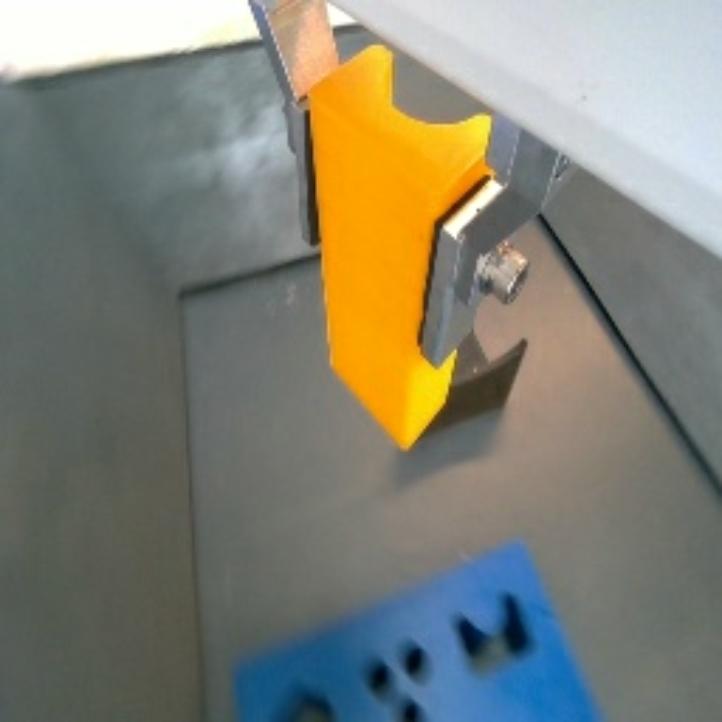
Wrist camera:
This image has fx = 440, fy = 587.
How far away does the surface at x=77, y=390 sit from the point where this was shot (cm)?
36.3
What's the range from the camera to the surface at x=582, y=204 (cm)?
57.6
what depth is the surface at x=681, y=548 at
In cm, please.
39.8
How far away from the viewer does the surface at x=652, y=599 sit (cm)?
37.7
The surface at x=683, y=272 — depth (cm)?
48.2
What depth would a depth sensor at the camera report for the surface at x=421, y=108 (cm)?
58.6
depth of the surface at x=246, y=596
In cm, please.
37.3
